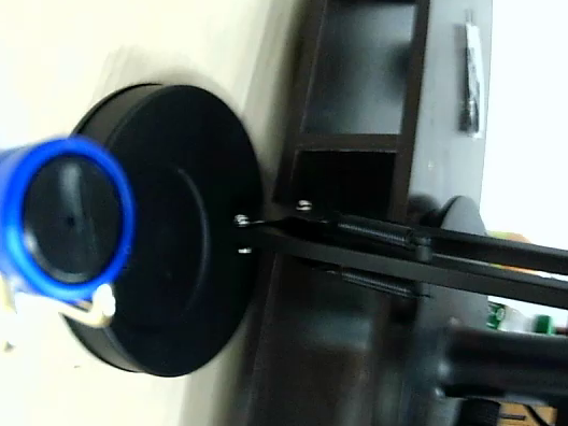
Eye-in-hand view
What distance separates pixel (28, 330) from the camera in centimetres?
20.1 centimetres
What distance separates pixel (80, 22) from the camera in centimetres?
21.5 centimetres
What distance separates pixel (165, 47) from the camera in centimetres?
24.8 centimetres
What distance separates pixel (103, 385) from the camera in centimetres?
23.4 centimetres
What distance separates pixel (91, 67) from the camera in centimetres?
22.0 centimetres
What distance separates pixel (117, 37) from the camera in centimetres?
22.9 centimetres
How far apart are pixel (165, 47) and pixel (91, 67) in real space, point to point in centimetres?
3.8 centimetres
